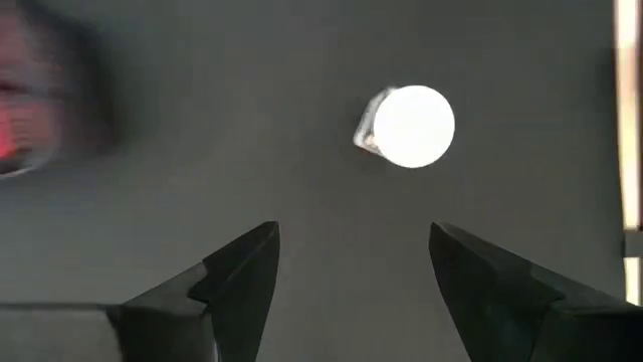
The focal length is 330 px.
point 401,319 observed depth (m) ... 0.308
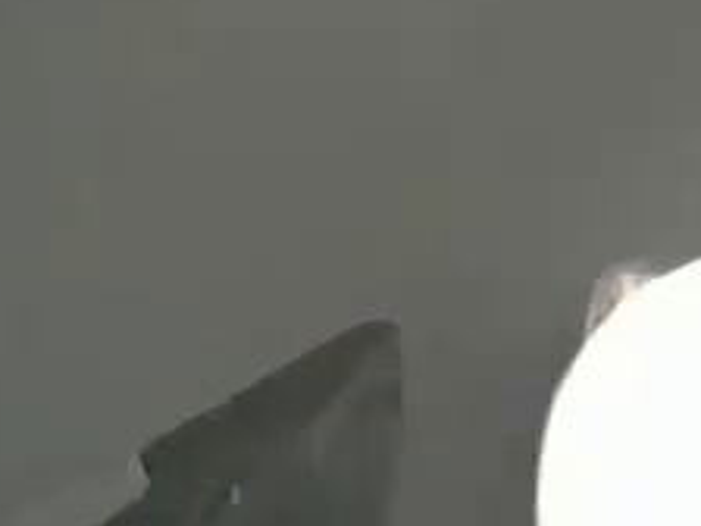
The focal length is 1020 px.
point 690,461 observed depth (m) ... 0.096
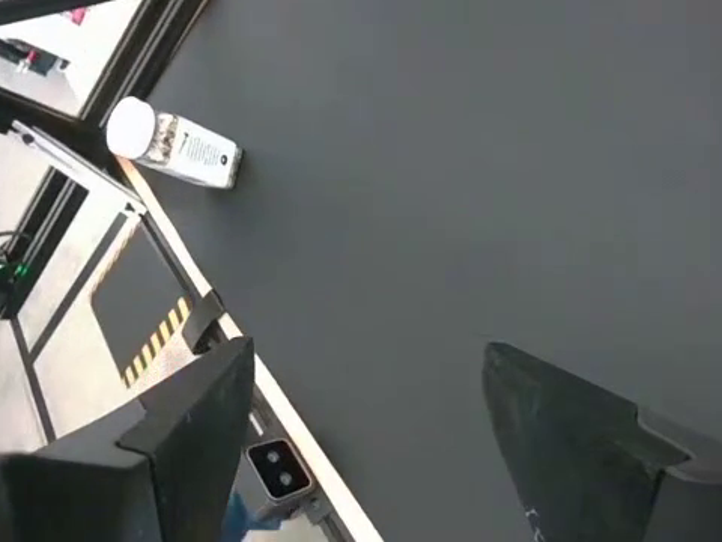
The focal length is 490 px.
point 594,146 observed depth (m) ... 0.294
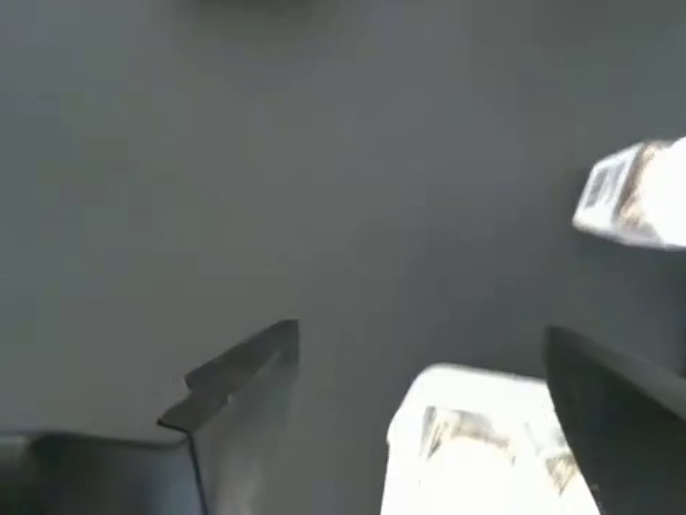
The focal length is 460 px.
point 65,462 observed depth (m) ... 0.038
